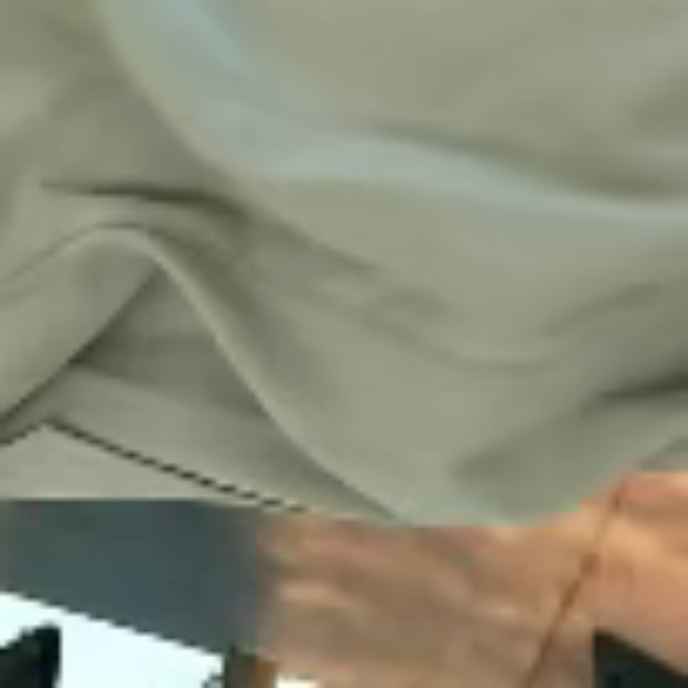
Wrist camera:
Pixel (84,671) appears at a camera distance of 45.0 centimeters.
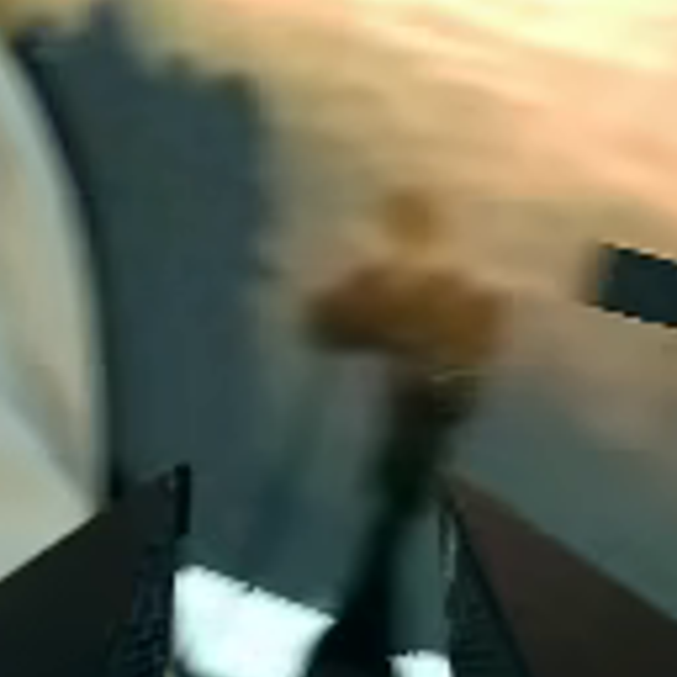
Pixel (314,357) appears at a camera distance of 47.1 centimeters.
